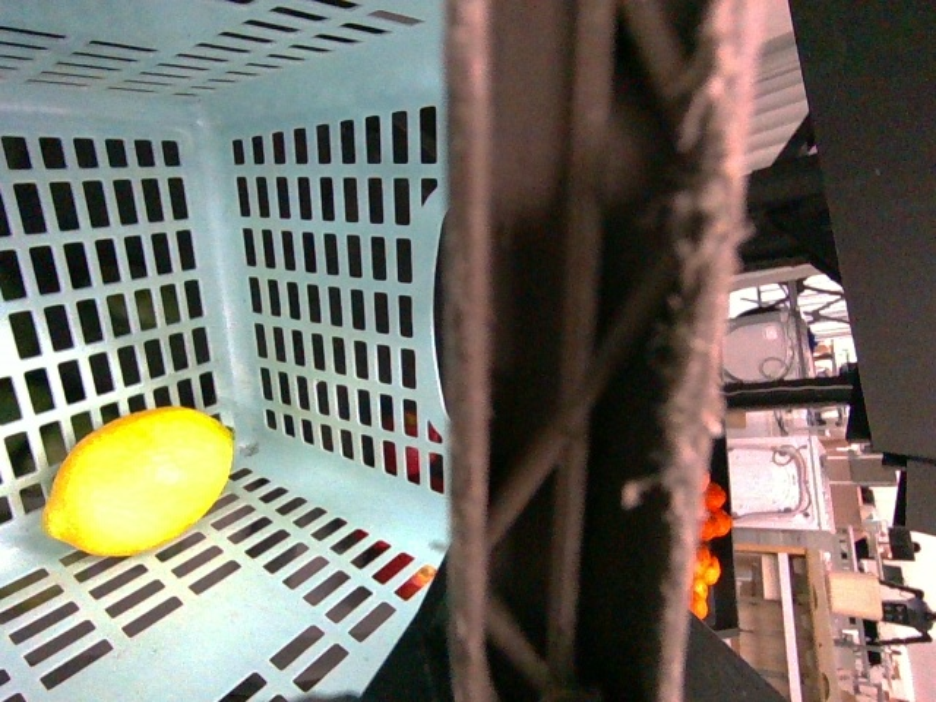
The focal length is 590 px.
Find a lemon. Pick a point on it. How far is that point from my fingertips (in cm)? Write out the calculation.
Where the fingertips would meet: at (518, 481), depth ≈ 10.2 cm
Lemon: at (138, 480), depth ≈ 26.4 cm
Ahead = object depth − fingertip depth = 26.4 − 10.2 = 16.2 cm
Right of the fingertips ≈ -15.9 cm
Down from the fingertips ≈ 3.4 cm
Total distance = √(ahead² + right² + down²) = √(16.2² + (-15.9)² + 3.4²) = 23.0 cm
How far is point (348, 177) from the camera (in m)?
0.26
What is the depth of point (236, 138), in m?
0.29
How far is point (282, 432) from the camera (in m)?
0.35
